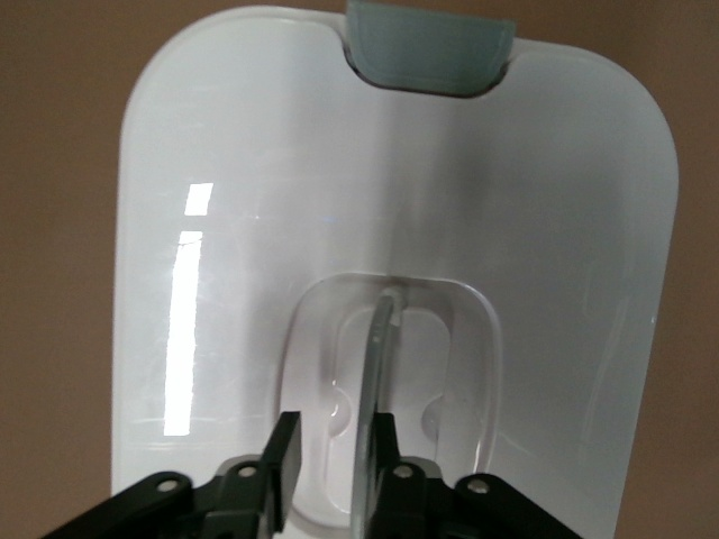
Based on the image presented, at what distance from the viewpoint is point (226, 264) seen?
7.91 inches

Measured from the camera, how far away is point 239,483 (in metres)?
0.112

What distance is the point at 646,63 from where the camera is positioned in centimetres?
28.2

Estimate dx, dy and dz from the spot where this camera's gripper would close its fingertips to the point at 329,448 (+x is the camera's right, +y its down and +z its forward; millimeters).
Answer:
(-6, 22, 46)

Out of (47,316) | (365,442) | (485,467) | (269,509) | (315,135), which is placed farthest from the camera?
(47,316)

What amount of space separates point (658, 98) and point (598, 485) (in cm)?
24.7

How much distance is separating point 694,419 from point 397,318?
1.012 feet

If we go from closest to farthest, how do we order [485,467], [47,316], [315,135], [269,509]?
[269,509] → [315,135] → [485,467] → [47,316]

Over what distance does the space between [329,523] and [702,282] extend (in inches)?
12.02

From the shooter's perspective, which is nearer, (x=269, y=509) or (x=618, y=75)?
(x=269, y=509)

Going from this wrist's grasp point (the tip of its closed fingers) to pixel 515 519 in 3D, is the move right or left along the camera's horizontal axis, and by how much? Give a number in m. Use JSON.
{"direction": "right", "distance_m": 0.044}

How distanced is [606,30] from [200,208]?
276 mm

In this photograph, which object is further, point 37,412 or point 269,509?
point 37,412

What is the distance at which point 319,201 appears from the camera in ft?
0.656

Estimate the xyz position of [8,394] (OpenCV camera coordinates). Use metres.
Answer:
(-0.256, 0.087, 0.312)

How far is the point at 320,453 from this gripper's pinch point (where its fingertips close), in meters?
0.053

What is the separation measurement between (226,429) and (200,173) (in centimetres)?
12.3

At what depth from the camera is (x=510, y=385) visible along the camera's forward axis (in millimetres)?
222

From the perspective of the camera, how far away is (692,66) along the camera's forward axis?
0.284 meters

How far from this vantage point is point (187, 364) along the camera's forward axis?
207 millimetres

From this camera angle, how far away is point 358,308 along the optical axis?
207 mm

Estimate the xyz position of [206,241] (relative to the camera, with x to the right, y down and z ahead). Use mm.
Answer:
(-72, -15, 199)

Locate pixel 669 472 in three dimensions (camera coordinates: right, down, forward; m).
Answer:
(0.257, 0.166, 0.362)

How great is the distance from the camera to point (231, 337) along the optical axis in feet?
0.677

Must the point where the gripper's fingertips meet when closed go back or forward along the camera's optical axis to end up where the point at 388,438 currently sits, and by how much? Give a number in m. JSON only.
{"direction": "back", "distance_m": 0.025}

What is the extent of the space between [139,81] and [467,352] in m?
0.195

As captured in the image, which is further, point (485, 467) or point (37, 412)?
point (37, 412)
